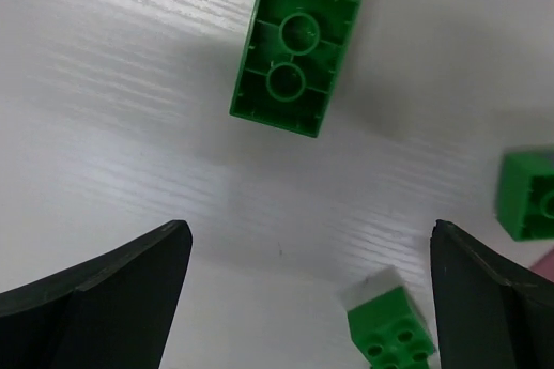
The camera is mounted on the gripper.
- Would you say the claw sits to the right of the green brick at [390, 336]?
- no
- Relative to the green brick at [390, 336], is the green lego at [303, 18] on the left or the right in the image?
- left
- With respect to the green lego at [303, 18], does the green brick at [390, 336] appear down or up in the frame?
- down
